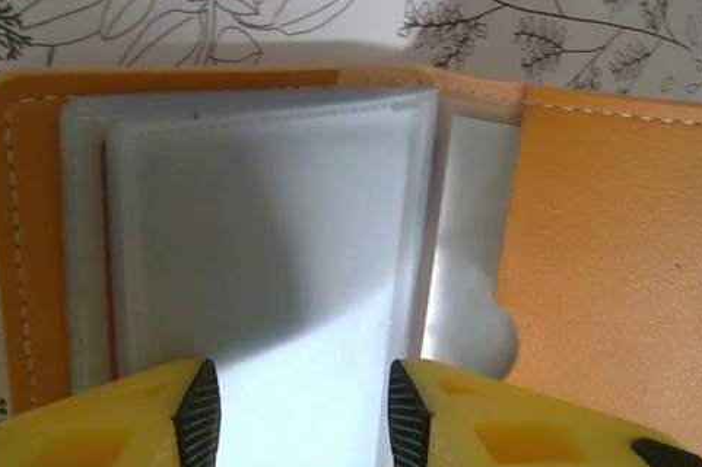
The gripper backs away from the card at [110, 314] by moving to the right.
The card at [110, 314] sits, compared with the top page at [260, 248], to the left in the photo.
